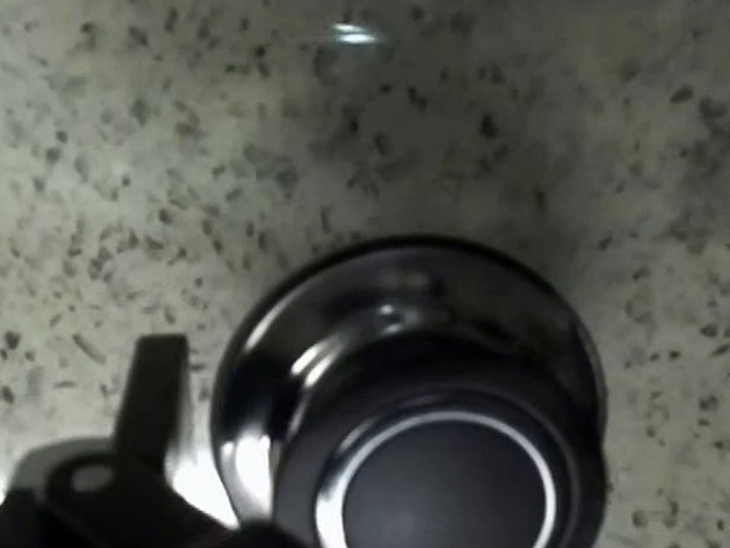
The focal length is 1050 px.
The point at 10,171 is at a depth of 17.7 cm.
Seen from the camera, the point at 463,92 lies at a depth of 18.3 cm.
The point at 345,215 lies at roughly 18.7 cm from the camera.
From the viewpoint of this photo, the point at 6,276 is 18.2 cm away.
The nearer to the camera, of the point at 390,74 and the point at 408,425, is the point at 408,425.
